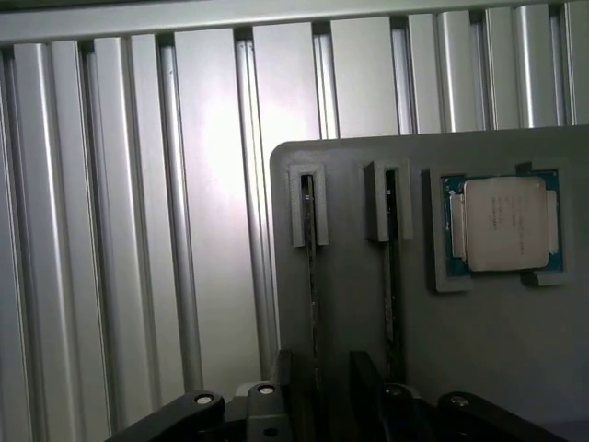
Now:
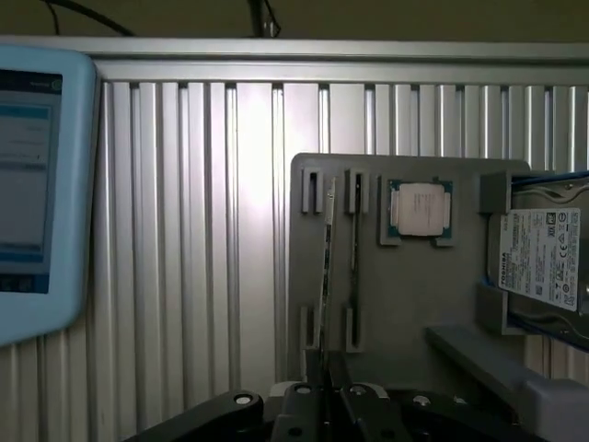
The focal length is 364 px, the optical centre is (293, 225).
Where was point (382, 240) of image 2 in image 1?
[439, 284]
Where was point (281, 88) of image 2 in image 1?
[250, 37]
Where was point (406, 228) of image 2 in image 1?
[481, 260]
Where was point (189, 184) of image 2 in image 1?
[108, 205]
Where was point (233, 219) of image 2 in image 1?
[184, 258]
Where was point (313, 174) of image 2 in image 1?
[307, 177]
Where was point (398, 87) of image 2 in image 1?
[447, 16]
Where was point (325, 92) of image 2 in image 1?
[324, 37]
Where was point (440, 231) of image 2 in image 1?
[544, 260]
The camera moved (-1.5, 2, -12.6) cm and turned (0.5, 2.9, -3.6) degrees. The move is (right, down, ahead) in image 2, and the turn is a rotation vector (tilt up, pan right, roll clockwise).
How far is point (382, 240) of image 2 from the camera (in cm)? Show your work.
Same point in image 1: (439, 284)
Lens distortion: small
Corrected for the turn = (439, 284) rotated by (-0.5, -2.9, 3.6) degrees = (414, 294)
Disparity in y = 294 - 240 = 54 px
Pixels from centre = 294 - 225 = 69 px
Depth = (focal length * move down - pixels from centre * move ahead) / disparity = (364 * 2 - 69 * (-12.6)) / 54 = (728 - (-869.4)) / 54 = 1597.4 / 54 = 29.6 cm
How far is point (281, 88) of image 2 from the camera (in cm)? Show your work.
Same point in image 1: (250, 37)
Lens distortion: small
Corrected for the turn = (250, 37) rotated by (-0.5, -2.9, 3.6) degrees = (243, 37)
Disparity in y = 37 - 88 = -51 px
Pixels from centre = 37 - 225 = -188 px
Depth = (focal length * move down - pixels from centre * move ahead) / disparity = (364 * 2 - (-188) * (-12.6)) / (-51) = (728 - 2368.8) / (-51) = -1640.8 / (-51) = 32.2 cm
